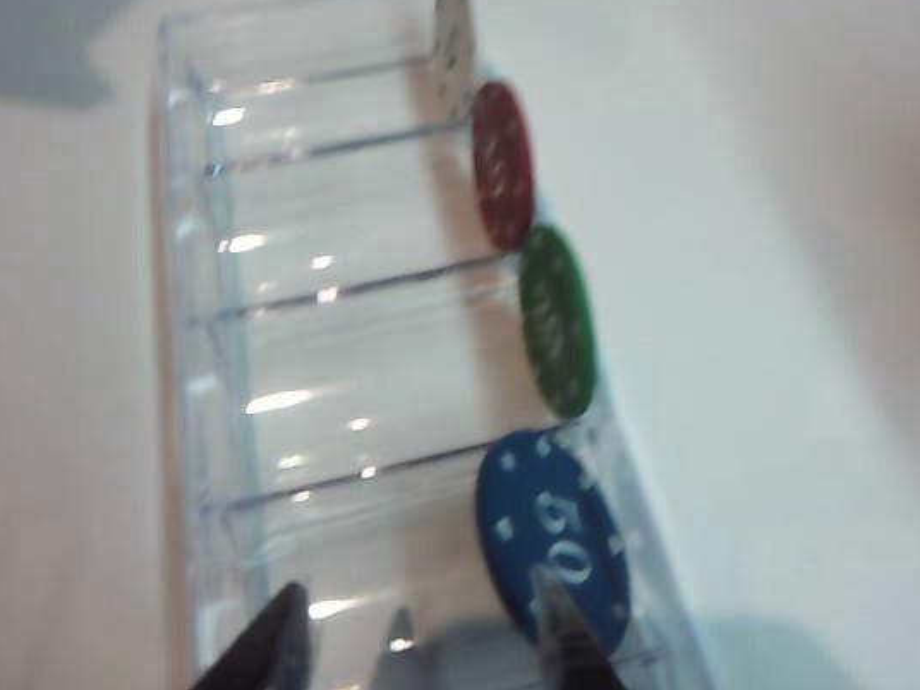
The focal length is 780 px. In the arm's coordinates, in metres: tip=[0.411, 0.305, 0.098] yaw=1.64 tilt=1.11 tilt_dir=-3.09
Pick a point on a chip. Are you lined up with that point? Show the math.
Chip: at (551, 539)
Where the gripper would land if lowered vertically: (434, 641)
Gap right in the picture ≈ 0.018 m
Gap up in the picture ≈ 0.010 m
Picture right, in the arm's axes = (cos(yaw), sin(yaw)) = (cos(1.64), sin(1.64)) = (-0.069, 0.998)
Picture up, in the arm's axes = (-sin(yaw), cos(yaw)) = (-0.998, -0.069)
Move = gap right × picture right + gap up × picture up = 0.018 × (-0.069, 0.998) + 0.010 × (-0.998, -0.069) = (-0.011, 0.017) m
Goal = tip + move = (0.411, 0.305) + (-0.011, 0.017) = (0.400, 0.322) m
Length of the move = √((-0.011)² + 0.017²) = 0.02025 m
Lined up (within 0.02 m)? 0.02025 ≥ 0.02, so no
